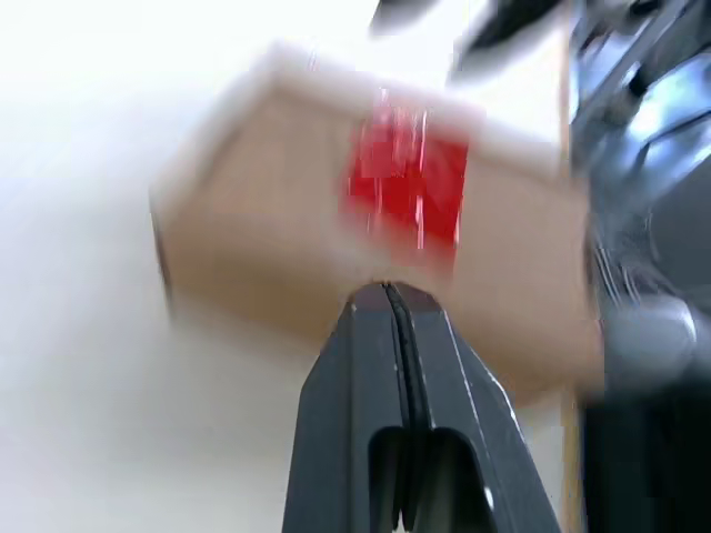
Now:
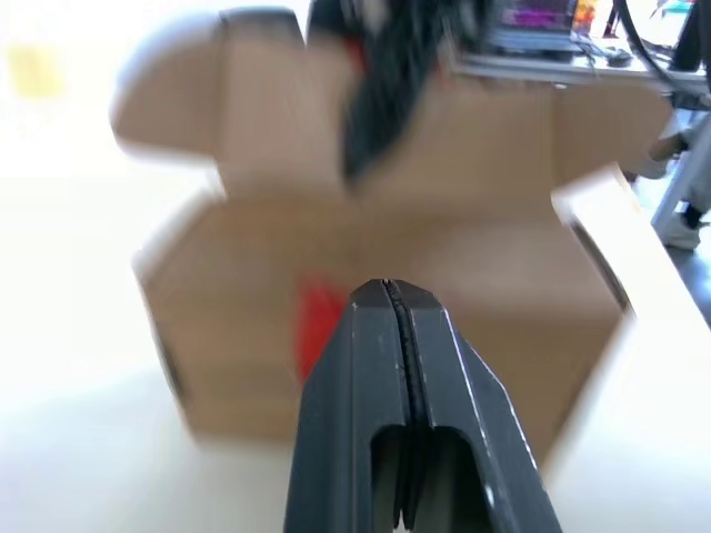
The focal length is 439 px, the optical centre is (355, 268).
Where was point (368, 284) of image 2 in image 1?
on the gripper
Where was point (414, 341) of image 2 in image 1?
on the gripper
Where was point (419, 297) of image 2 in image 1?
on the gripper
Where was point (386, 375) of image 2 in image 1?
on the gripper
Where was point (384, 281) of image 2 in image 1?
on the gripper
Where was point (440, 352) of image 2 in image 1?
on the gripper
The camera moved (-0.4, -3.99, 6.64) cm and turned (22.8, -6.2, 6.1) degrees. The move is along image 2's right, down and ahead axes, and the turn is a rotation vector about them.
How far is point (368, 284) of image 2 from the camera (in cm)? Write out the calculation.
Same point in image 1: it moves with the camera, so can't triangulate
Estimated depth ≈ 8.7 cm
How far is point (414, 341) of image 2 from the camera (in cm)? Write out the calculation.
Same point in image 1: it moves with the camera, so can't triangulate
Estimated depth ≈ 6.7 cm
